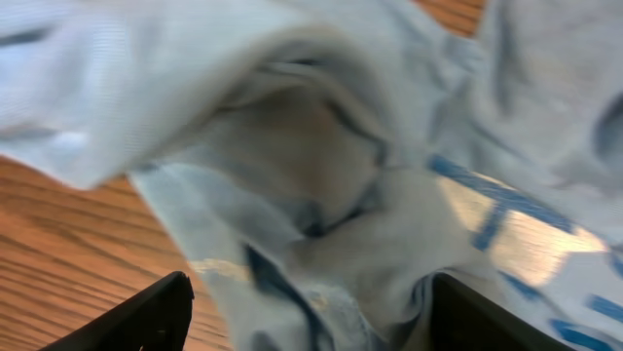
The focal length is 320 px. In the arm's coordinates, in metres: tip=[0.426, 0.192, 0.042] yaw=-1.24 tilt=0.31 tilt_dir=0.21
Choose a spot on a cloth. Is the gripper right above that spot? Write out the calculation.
Cloth: at (422, 105)
Spot straight below the gripper: (306, 259)
Offset right in the picture ≈ 0.051 m
Offset up in the picture ≈ 0.059 m
Picture right, in the arm's axes = (cos(yaw), sin(yaw)) = (cos(-1.24), sin(-1.24)) = (0.325, -0.946)
Picture up, in the arm's axes = (-sin(yaw), cos(yaw)) = (0.946, 0.325)
Move = offset right × picture right + offset up × picture up = 0.051 × (0.325, -0.946) + 0.059 × (0.946, 0.325) = (0.072, -0.029) m
Goal = tip + move = (0.426, 0.192) + (0.072, -0.029) = (0.498, 0.163) m
Distance to move = √(0.072² + (-0.029)²) = 0.078 m
Lined up (within 0.02 m)? 0.078 ≥ 0.02, so no
